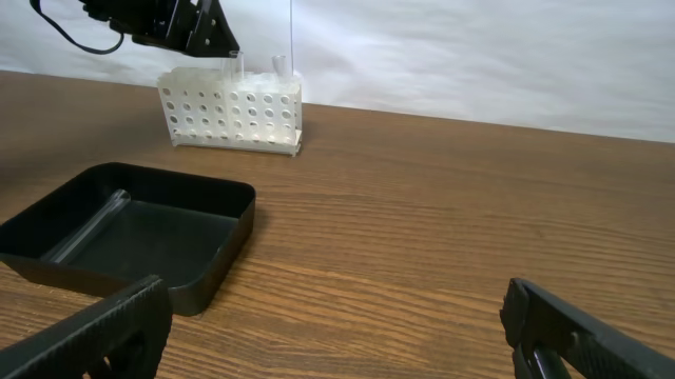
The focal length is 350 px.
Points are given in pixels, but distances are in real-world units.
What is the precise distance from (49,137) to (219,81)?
10.96 inches

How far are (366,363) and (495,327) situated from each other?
10.8 cm

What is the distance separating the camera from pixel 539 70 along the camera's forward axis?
0.527 meters

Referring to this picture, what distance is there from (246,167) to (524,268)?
0.333 m

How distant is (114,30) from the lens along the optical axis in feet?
1.157

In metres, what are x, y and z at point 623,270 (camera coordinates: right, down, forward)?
(0.272, 0.073, 0.324)

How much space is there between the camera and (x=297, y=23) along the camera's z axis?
55.1 centimetres

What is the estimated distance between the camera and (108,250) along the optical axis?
317 mm

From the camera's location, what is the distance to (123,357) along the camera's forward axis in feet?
0.267

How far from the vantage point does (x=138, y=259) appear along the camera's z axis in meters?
0.309

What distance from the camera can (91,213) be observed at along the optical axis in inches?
13.74

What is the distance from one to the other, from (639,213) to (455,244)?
24.5 cm

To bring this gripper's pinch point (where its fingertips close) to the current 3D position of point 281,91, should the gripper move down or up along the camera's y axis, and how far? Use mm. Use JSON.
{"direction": "up", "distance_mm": 156}

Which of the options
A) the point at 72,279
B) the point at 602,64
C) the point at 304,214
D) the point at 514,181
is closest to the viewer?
the point at 72,279

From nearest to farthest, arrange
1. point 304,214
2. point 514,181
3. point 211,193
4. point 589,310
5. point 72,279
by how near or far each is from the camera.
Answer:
point 72,279 → point 589,310 → point 211,193 → point 304,214 → point 514,181

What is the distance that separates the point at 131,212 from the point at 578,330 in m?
0.395

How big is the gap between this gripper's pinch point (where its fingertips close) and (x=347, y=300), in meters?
0.196

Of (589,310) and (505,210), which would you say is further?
(505,210)

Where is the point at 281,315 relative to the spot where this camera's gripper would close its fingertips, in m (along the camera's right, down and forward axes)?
(-0.045, 0.067, 0.172)

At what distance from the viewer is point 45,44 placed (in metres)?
0.657

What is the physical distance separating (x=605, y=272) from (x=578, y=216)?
0.279 feet

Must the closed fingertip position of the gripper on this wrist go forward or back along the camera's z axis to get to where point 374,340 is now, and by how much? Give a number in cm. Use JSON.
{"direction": "forward", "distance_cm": 15.8}

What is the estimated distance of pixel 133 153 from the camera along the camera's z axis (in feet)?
1.520

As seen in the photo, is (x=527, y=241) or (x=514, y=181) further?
(x=514, y=181)

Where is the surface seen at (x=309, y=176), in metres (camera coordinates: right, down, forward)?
(-0.035, -0.021, 0.432)

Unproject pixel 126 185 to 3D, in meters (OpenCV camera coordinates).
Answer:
(-0.226, -0.008, 0.366)

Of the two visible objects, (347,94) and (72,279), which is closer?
(72,279)
